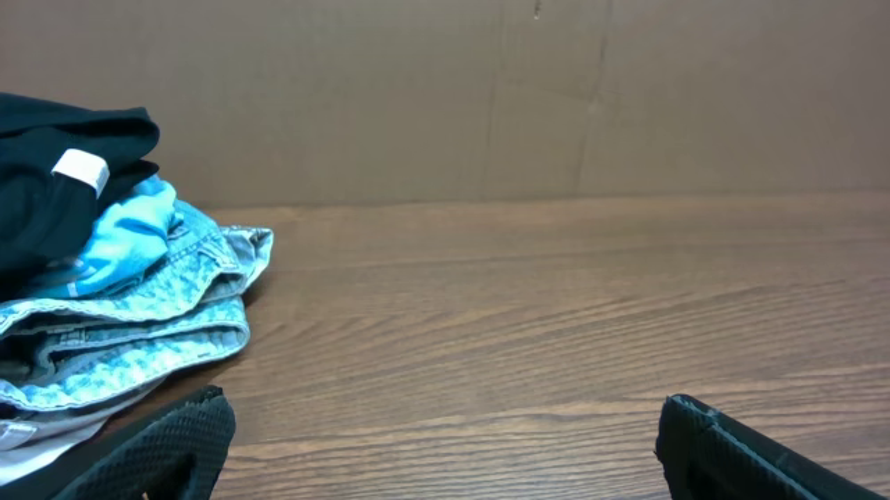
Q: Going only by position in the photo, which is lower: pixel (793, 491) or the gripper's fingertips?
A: pixel (793, 491)
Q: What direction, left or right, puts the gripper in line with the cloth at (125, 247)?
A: left
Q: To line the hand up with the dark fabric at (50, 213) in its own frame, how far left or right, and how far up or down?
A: left: 0.251 m and down: 0.031 m
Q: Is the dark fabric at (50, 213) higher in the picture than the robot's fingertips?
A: yes
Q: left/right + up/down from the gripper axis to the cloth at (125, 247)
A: left: 0.222 m and down: 0.062 m
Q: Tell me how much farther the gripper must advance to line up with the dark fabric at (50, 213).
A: about 0.194 m
